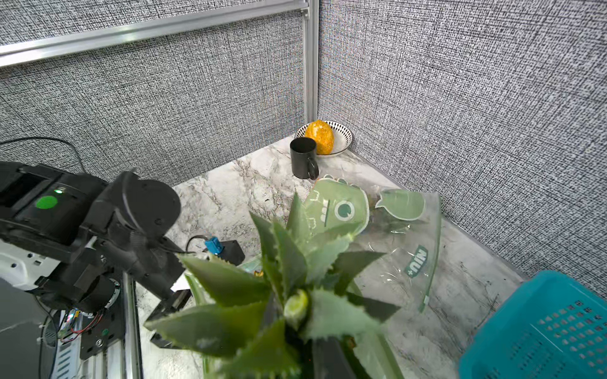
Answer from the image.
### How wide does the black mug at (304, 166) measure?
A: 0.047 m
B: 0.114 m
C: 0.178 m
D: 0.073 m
D

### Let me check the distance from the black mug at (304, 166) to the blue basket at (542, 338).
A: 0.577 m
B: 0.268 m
A

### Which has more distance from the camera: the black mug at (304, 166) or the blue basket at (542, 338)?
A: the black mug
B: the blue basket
A

